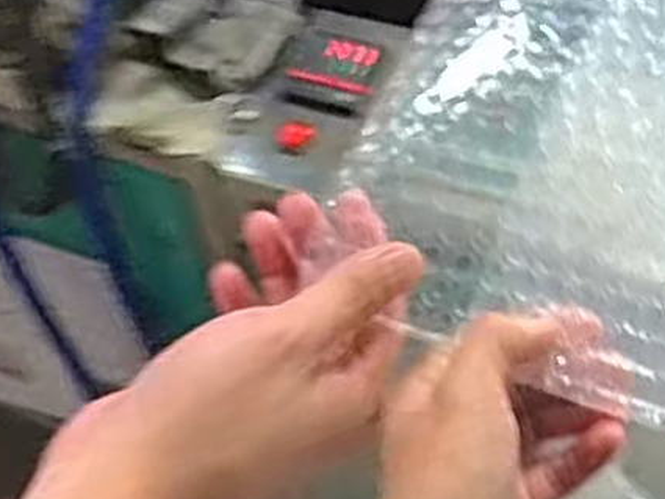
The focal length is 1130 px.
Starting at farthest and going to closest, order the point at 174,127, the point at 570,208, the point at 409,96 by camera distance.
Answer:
the point at 174,127, the point at 409,96, the point at 570,208

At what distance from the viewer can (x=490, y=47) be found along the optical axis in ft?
1.346

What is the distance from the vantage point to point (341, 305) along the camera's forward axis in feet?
1.215

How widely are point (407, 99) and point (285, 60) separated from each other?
504mm

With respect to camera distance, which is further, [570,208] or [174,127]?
[174,127]

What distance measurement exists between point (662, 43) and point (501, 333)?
0.378 ft

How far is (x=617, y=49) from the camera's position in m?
0.382

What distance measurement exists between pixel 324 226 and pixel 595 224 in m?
0.098

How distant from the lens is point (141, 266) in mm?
981

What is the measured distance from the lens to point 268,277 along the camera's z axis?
436 millimetres

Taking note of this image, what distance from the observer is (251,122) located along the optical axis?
2.980 ft

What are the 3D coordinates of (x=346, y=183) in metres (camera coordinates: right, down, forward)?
(0.005, -0.024, 0.413)

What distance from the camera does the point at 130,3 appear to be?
3.189 ft

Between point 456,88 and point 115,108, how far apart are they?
568 mm

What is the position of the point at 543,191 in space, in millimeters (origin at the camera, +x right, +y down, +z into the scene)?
(73, -20, 384)

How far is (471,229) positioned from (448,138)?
0.035m

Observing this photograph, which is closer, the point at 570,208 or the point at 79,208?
the point at 570,208

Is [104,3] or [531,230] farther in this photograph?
[104,3]

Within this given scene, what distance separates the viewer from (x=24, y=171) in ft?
3.226

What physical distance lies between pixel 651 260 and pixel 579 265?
24 millimetres

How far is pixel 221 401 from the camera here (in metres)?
0.347

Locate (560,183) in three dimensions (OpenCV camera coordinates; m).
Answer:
(0.078, -0.023, 0.381)

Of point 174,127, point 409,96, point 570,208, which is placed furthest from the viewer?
point 174,127
